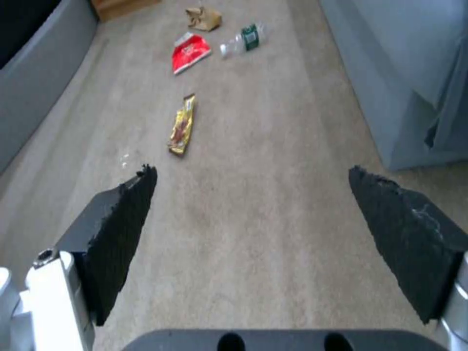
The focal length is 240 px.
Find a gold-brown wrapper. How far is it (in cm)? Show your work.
Location: (182, 125)
Endpoints: (175, 154), (192, 93)
Span in pixels = √((192 - 175)² + (154 - 93)²) = 63 px
Real span ≈ 19.6 cm
Distance from the camera = focal length · real span / span in pixels = 240 · 19.6 / 63 = 74.7 cm
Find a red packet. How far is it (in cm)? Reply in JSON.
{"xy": [190, 51], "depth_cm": 95.4}
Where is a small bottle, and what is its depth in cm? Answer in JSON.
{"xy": [243, 40], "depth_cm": 89.3}
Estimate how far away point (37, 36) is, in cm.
104.0
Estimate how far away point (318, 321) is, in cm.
42.7
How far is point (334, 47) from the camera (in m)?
0.792
